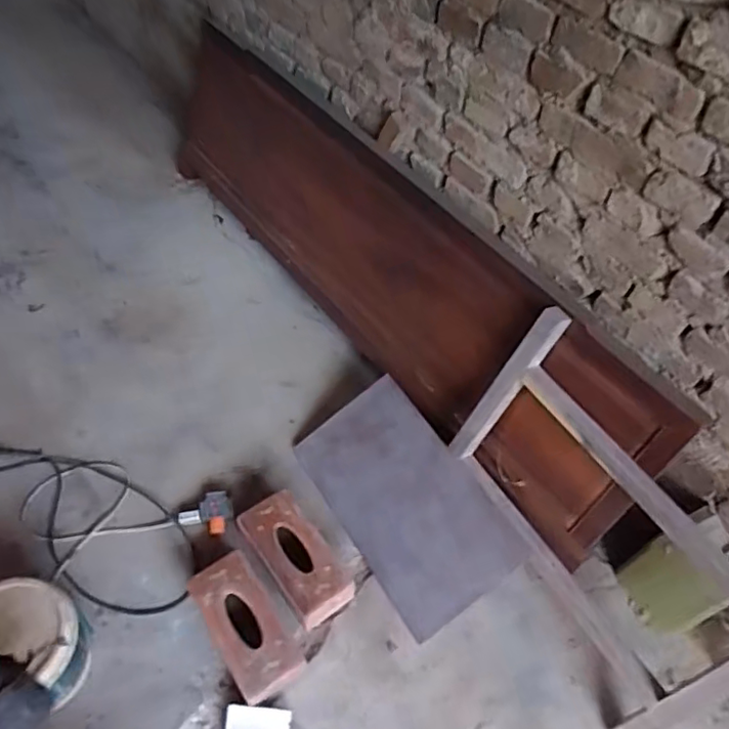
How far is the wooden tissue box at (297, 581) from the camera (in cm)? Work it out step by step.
Opposite edges: (261, 501), (335, 613)
Physical span ~ 28.8 cm
Apparent span = sqrt((335 - 261)**2 + (613 - 501)**2) = 134 px
Focal length ~ 620 px
Depth = focal length * physical span / apparent span = 620 * 28.8 / 134 = 133.3 cm
